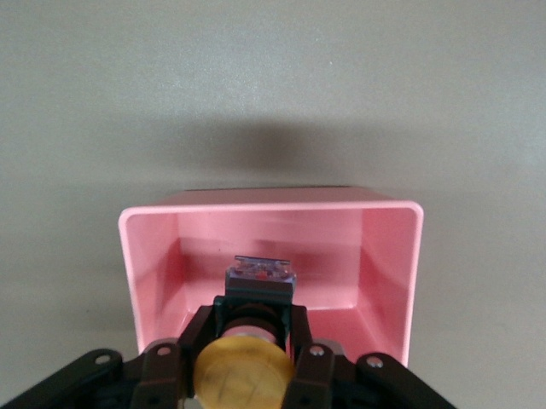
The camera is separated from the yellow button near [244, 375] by 11.6 cm.
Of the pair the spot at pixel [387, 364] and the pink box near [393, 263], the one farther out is the pink box near [393, 263].
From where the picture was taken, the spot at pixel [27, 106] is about 20.6 cm away.
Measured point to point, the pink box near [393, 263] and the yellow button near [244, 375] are 11.1 cm apart.
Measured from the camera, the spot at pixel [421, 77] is 21.2 cm away.
